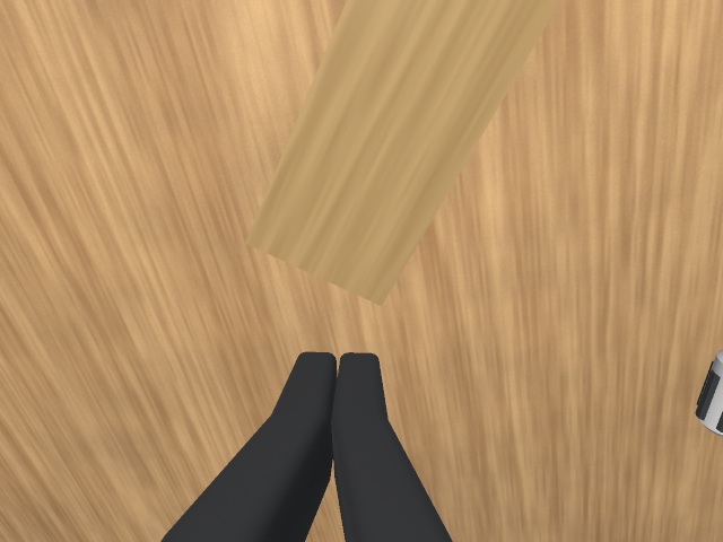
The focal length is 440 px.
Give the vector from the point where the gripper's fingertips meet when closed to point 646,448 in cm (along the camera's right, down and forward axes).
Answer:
(16.3, 7.2, 14.2)

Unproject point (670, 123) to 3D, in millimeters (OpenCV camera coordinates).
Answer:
(125, -59, 176)

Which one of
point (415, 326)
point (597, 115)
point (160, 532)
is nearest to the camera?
point (597, 115)

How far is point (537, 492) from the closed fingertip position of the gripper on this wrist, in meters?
0.217

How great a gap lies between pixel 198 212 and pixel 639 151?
0.624 feet

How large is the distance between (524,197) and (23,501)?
340 mm

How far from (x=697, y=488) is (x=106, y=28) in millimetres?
375

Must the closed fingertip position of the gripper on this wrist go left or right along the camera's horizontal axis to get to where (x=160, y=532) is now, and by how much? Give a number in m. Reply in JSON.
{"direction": "left", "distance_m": 0.123}

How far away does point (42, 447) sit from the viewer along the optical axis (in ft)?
0.829

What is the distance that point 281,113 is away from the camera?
0.178 m

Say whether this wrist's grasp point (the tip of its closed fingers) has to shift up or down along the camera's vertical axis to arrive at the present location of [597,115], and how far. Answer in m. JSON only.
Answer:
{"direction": "up", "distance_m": 0.090}

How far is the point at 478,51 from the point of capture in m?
0.108

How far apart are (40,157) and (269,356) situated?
0.135 m

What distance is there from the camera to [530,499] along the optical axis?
0.260 metres

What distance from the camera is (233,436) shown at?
0.246 m

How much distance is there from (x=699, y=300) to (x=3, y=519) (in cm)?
41.9

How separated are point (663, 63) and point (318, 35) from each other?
133mm

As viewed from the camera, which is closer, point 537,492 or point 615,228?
point 615,228

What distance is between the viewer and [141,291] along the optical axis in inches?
8.34

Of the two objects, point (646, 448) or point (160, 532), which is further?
point (160, 532)

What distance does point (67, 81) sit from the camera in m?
0.176

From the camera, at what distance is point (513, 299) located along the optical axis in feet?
0.685

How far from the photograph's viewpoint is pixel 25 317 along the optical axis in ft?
0.719

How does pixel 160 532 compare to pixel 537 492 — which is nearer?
pixel 537 492

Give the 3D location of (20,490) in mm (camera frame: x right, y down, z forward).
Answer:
(-208, 134, 267)

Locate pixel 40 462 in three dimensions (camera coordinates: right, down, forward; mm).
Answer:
(-189, 113, 257)

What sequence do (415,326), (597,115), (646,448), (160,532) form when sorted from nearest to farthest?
(597,115) → (415,326) → (646,448) → (160,532)
